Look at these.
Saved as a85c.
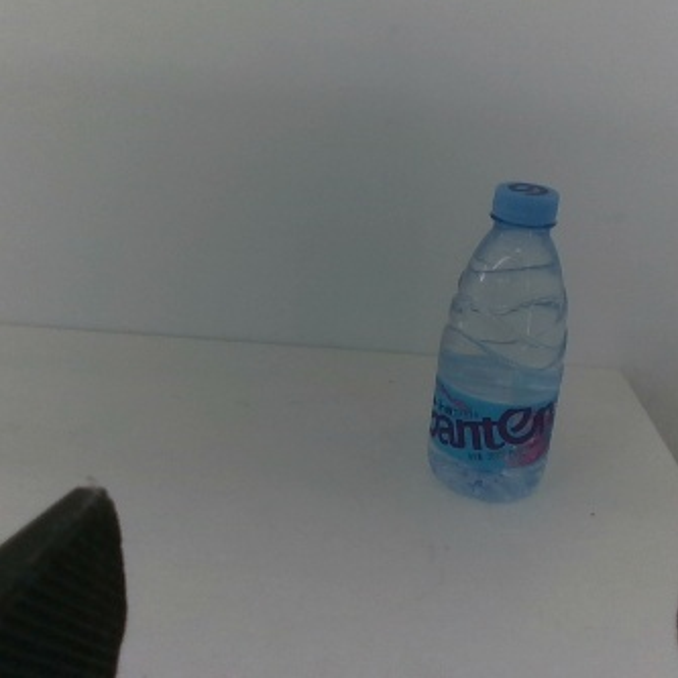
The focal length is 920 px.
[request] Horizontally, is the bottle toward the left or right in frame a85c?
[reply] right
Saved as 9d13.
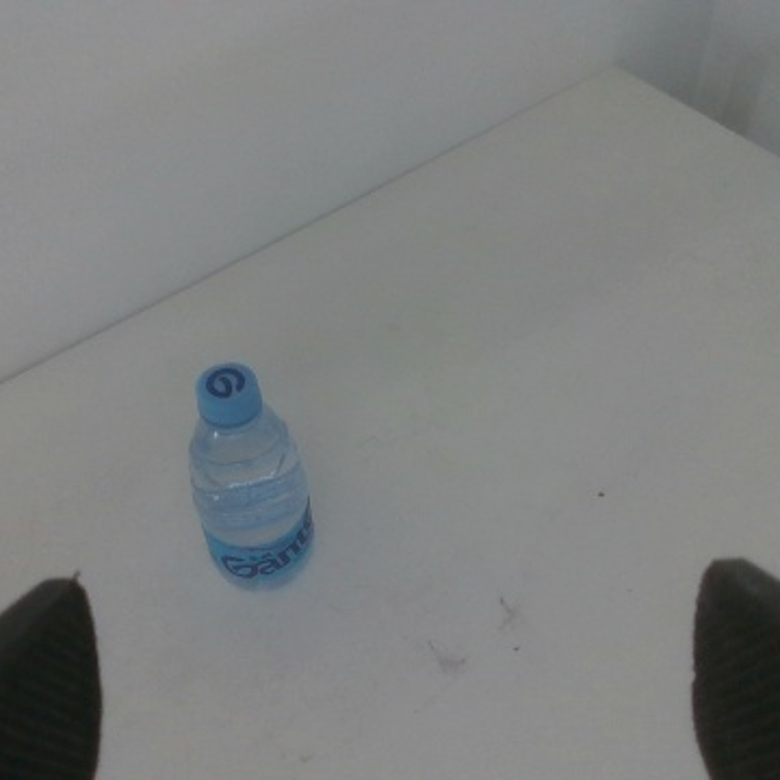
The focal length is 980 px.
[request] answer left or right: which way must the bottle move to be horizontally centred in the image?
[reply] right
